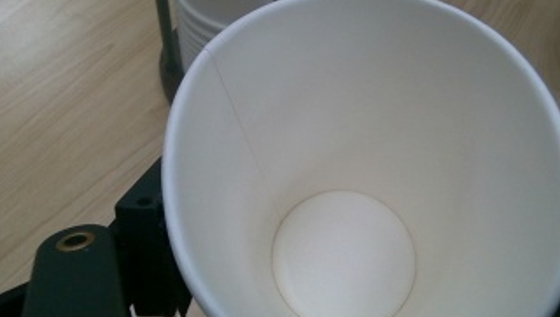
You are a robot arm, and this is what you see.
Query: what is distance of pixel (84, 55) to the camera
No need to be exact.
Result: 26 centimetres.
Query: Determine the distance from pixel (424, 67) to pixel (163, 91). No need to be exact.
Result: 20 centimetres.
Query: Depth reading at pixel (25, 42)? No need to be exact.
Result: 26 centimetres.
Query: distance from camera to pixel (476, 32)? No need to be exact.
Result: 7 centimetres.
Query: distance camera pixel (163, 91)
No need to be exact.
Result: 25 centimetres.
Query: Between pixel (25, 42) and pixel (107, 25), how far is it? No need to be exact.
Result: 5 centimetres.
